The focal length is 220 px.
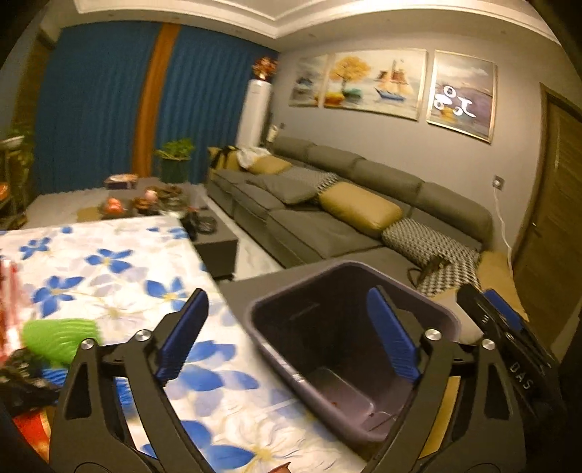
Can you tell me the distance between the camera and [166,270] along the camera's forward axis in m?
0.328

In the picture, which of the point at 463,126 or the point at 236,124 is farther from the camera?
the point at 236,124

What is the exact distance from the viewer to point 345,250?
120.4 centimetres

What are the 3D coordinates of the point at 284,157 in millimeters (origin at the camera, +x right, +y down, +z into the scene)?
(-49, -897, 2586)

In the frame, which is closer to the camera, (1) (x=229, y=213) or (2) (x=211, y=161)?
(1) (x=229, y=213)

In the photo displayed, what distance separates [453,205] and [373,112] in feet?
3.863

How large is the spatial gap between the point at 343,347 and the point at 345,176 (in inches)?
68.82

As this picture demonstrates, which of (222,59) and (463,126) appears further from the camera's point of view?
(222,59)

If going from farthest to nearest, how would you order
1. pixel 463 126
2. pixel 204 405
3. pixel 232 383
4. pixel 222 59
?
1. pixel 222 59
2. pixel 463 126
3. pixel 232 383
4. pixel 204 405

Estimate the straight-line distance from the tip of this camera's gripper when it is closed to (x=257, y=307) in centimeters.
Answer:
14.0

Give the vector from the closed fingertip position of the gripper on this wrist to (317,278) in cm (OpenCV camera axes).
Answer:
(4.4, 3.4, 18.9)

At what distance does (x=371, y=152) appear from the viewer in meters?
1.895

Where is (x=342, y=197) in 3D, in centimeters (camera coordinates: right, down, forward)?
(41.5, -26.0, 164.2)

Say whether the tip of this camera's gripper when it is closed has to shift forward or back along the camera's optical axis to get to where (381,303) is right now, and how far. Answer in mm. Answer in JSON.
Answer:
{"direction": "back", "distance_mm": 36}

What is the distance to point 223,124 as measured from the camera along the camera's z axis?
290.9cm

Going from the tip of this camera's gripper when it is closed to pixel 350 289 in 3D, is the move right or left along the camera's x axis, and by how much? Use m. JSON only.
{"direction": "right", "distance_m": 0.107}

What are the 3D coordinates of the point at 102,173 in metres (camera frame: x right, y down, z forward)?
(-2.441, -0.757, 2.063)

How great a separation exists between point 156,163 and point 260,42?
94.09 inches

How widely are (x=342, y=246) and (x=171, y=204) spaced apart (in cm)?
89.9

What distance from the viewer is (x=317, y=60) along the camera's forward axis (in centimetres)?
220.7

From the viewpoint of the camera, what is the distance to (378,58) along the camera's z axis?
1593 millimetres

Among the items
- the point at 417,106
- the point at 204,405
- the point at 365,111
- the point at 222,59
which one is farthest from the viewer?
the point at 222,59

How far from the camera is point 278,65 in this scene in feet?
9.226

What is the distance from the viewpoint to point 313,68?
2284 mm

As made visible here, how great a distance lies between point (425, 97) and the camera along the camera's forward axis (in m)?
1.369

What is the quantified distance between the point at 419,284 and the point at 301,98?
2618mm

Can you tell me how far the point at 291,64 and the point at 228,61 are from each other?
0.925 meters
